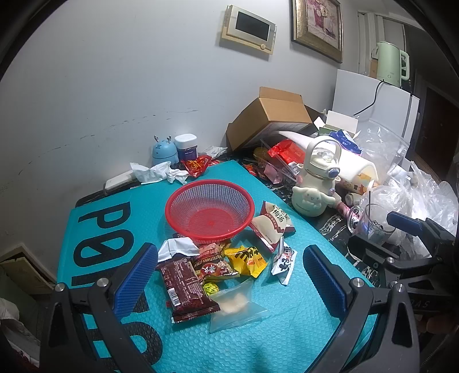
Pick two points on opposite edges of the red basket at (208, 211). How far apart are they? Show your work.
Real size ≈ 17.6 cm
Edge pixels: (165, 217), (254, 204)
Size in pixels = √((254 − 165)² + (217 − 204)²) = 90 px
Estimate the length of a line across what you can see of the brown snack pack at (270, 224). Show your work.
Real size ≈ 7.0 cm
Edge pixels: (258, 236), (284, 211)
Size in pixels = √((284 − 258)² + (236 − 211)²) = 36 px
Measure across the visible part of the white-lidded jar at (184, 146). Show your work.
Real size ≈ 6.7 cm
Edge pixels: (176, 147), (197, 146)
Size in pixels = √((197 − 176)² + (147 − 146)²) = 21 px
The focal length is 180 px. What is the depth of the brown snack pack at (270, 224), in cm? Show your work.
Distance from the camera = focal length × real size ÷ size in pixels = 180 × 7.0 ÷ 36 = 35.0 cm
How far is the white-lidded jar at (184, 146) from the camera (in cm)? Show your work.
Distance from the camera = focal length × real size ÷ size in pixels = 180 × 6.7 ÷ 21 = 57.4 cm
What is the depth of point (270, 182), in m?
0.531
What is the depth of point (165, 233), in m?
0.361
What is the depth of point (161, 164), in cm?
50.3
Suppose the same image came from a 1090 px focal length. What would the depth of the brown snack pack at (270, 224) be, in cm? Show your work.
Distance from the camera = focal length × real size ÷ size in pixels = 1090 × 7.0 ÷ 36 = 211.9 cm
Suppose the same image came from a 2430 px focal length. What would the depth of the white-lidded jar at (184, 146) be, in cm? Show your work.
Distance from the camera = focal length × real size ÷ size in pixels = 2430 × 6.7 ÷ 21 = 775.3 cm
